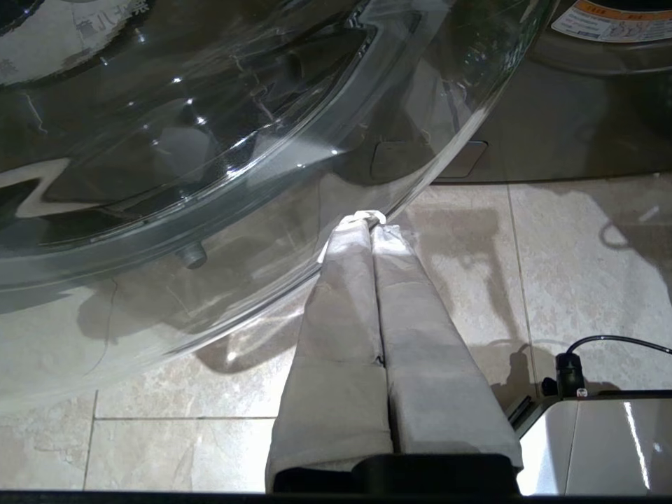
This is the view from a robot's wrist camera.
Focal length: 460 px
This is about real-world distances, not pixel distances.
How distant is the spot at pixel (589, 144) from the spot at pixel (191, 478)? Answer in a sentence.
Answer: They're about 0.780 meters apart.
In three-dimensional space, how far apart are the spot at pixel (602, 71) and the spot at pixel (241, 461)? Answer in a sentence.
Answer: They're about 0.704 meters apart.
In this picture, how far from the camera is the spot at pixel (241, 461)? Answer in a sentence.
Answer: The depth is 0.662 meters.
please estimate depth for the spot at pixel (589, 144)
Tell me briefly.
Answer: 0.692 meters.
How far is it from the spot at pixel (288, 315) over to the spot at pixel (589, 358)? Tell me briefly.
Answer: Looks like 0.483 meters.
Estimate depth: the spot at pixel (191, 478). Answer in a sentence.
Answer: Its depth is about 0.654 meters.
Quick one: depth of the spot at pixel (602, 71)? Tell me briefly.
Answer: About 0.533 meters from the camera.
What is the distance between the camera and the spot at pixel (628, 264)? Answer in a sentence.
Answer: It's 0.769 meters away.
